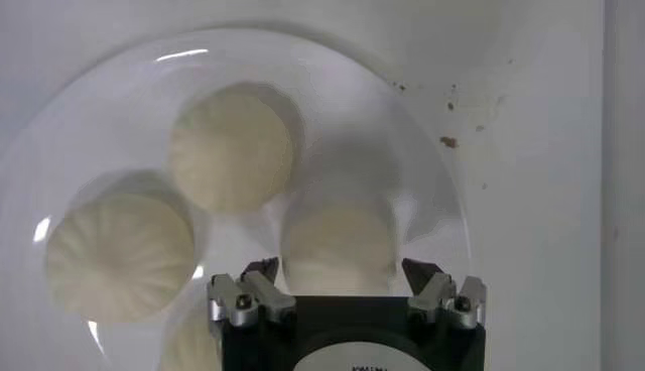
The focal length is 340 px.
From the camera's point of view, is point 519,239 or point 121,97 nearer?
point 121,97

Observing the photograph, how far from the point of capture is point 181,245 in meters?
0.215

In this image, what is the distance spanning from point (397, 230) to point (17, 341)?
0.256 m

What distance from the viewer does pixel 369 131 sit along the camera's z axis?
0.248m

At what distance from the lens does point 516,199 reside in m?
0.276

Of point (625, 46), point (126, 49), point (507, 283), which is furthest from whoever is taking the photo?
point (625, 46)

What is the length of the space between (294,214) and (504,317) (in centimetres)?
18.9

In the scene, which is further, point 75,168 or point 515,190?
point 515,190

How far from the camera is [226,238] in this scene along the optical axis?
23.4 centimetres

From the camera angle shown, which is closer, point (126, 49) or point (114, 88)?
point (114, 88)

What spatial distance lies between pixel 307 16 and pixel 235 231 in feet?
0.560

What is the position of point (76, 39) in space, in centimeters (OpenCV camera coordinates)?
(-17.2, -10.3, 22.7)

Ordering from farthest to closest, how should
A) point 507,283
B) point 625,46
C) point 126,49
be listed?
point 625,46
point 507,283
point 126,49

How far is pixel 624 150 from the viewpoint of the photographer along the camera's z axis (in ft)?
0.968

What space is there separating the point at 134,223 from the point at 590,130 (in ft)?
1.203

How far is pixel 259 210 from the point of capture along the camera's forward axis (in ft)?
0.785

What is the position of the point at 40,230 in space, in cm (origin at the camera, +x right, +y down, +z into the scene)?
(-17.8, 2.5, 20.6)

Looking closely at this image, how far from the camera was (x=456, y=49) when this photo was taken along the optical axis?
274 millimetres

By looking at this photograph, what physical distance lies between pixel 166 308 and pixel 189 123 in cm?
12.6

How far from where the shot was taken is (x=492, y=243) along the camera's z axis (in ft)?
0.887

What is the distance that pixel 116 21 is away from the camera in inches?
9.15

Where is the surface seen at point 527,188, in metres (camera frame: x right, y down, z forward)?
(0.169, -0.001, 0.278)

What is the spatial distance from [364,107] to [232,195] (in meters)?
0.113
